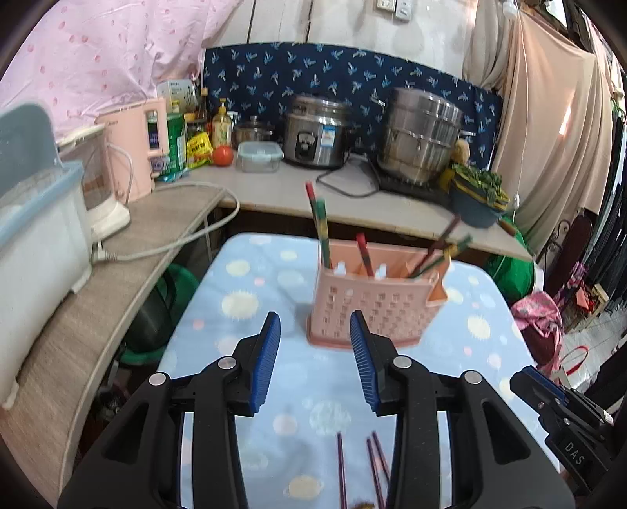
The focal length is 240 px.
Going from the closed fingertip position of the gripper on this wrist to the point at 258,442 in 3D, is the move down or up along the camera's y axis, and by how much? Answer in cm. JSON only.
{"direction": "down", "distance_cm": 18.5}

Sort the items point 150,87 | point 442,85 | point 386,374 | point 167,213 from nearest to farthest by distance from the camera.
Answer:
point 386,374 < point 167,213 < point 150,87 < point 442,85

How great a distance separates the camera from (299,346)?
1.090ft

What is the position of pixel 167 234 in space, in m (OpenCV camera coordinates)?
(-0.273, -0.037, 0.388)

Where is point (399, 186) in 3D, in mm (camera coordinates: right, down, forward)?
(283, -223, 745)

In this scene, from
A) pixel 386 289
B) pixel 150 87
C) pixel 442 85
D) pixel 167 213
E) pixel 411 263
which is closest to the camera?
pixel 386 289

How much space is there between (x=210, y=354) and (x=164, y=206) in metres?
0.358

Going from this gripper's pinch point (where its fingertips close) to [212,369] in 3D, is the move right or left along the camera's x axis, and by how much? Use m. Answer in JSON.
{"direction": "left", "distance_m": 0.035}

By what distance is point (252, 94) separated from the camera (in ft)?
2.969

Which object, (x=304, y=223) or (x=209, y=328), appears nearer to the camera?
(x=209, y=328)

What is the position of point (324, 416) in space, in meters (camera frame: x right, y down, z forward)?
(0.013, 0.202, 0.251)

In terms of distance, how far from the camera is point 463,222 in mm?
705

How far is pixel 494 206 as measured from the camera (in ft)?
2.009

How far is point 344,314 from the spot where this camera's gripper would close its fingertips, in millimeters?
174

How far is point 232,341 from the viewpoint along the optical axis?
1.050 ft

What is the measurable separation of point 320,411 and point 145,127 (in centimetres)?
67.2

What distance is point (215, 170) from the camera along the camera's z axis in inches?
28.68

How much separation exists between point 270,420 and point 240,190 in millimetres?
566

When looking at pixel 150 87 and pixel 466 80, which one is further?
pixel 466 80

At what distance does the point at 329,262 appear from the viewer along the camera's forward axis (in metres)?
0.248

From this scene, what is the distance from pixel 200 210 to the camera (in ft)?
1.534

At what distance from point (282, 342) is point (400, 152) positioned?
0.673 meters

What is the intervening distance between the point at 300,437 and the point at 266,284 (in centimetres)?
26.6

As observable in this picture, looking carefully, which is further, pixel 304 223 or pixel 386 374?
pixel 304 223

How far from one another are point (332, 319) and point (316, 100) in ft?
2.337

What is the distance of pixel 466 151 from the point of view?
75.4 centimetres

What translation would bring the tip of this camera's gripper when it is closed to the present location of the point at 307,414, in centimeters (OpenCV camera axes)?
(-0.9, 16.4, 12.1)
